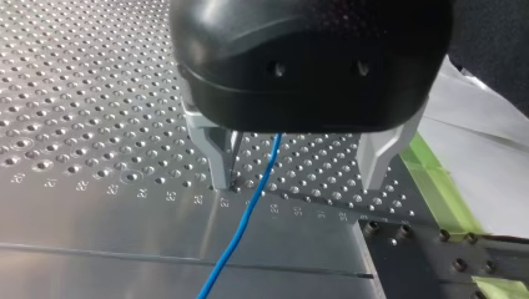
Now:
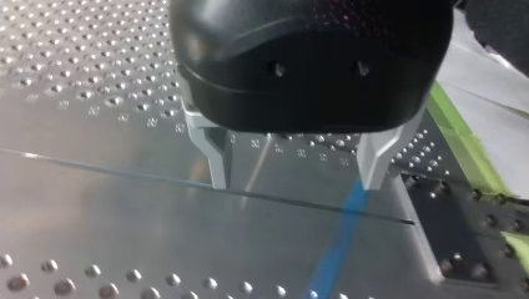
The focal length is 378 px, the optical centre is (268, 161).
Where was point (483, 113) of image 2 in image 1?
[454, 143]
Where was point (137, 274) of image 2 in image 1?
out of view
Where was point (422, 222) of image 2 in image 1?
[378, 273]
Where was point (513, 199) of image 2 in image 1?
[486, 236]
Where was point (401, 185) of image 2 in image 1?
[358, 232]
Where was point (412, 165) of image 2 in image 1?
[373, 207]
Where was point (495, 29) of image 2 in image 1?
[469, 52]
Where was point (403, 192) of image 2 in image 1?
[361, 241]
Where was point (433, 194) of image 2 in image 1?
[394, 241]
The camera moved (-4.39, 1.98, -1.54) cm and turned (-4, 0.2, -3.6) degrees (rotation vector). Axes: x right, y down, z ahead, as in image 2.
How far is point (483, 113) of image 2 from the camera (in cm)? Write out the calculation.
Match in image 1: (454, 143)
Lens distortion: small
Corrected for the turn = (454, 143) rotated by (4, -0.2, 3.6) degrees = (455, 128)
Disparity in x = 455 − 483 = -28 px
Pixels from centre = 455 − 268 = 187 px
Depth = (focal length × move right − pixels from centre × move ahead) ÷ disparity = (378 × (-4.39) − 187 × (-1.54)) ÷ (-28) = (-1659.42 − (-287.98)) ÷ (-28) = -1371.44 ÷ (-28) = 49.0 cm
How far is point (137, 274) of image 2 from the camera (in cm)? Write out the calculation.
Match in image 1: out of view, so can't triangulate
Depth by eye ≈ 19.8 cm
